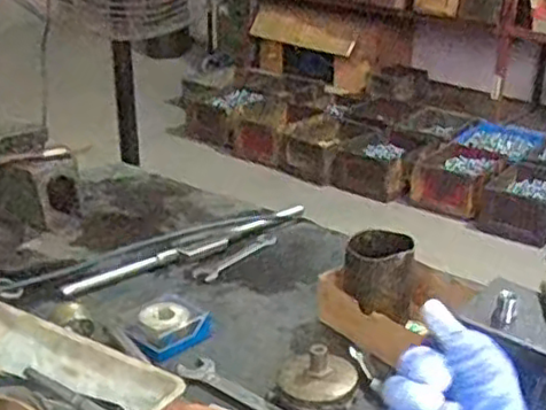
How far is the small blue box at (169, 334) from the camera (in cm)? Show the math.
Edges: (139, 349), (208, 312)
True size ≈ 8.2 cm
Size in pixels = √((208 - 139)² + (349 - 312)²) = 78 px
Focal length ≈ 740 px
Distance = focal length · true size / size in pixels = 740 · 8.2 / 78 = 77.8 cm
